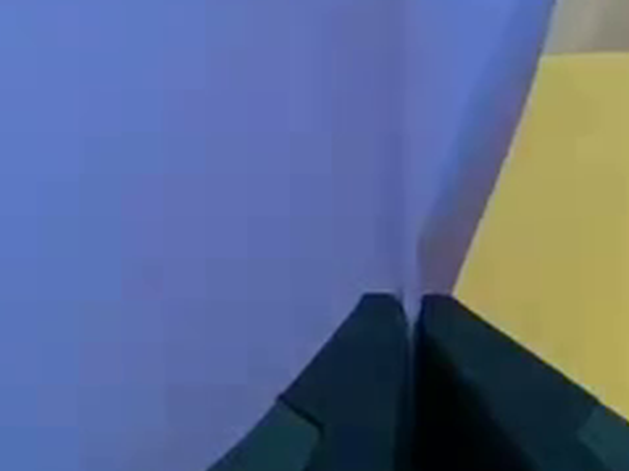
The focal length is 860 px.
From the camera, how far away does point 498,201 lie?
0.325 m

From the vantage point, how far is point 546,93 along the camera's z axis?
329mm

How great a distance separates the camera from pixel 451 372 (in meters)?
0.084

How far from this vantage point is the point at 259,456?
0.066 m

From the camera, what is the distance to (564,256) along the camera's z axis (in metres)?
0.308

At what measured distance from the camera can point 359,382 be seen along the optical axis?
7.9 cm

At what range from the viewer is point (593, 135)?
0.316 metres

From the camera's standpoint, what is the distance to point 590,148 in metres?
0.315

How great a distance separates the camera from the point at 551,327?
0.303 m
